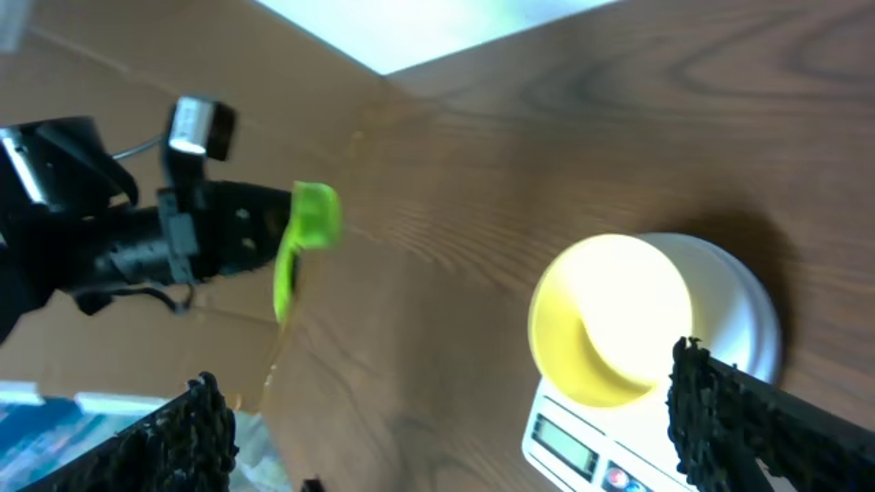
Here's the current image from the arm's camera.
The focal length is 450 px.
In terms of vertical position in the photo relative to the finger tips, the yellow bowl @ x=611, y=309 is further up.
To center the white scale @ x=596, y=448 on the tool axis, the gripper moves 125 mm to the right and 214 mm down.
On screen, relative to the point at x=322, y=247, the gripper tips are lower.
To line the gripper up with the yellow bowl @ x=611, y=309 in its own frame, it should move 135 mm to the right and 115 mm down.
